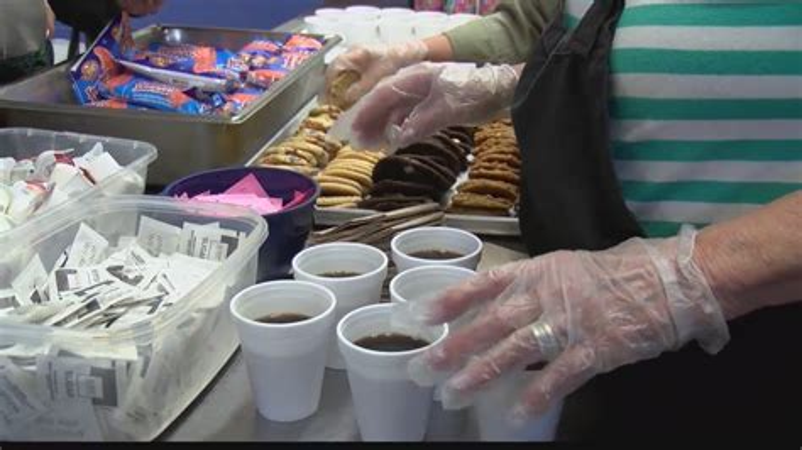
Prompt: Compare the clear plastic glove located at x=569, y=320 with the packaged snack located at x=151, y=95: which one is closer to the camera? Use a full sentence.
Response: Of the clear plastic glove located at x=569, y=320 and the packaged snack located at x=151, y=95, the lower depth value goes to the clear plastic glove.

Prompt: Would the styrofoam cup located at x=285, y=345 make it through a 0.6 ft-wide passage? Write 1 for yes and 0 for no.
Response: 1

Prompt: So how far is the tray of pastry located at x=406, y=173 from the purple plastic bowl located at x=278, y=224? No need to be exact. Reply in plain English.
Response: Straight-line distance, the tray of pastry located at x=406, y=173 to the purple plastic bowl located at x=278, y=224: 1 ft.

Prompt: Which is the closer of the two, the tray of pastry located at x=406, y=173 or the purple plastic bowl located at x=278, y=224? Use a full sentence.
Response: Between the tray of pastry located at x=406, y=173 and the purple plastic bowl located at x=278, y=224, the one closer to the camera is the purple plastic bowl.

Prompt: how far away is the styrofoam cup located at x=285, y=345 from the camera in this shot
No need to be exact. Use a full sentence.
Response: Measured from the camera, the styrofoam cup located at x=285, y=345 is 3 ft away.

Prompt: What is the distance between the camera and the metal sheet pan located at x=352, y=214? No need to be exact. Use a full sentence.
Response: The depth of the metal sheet pan located at x=352, y=214 is 4 ft.

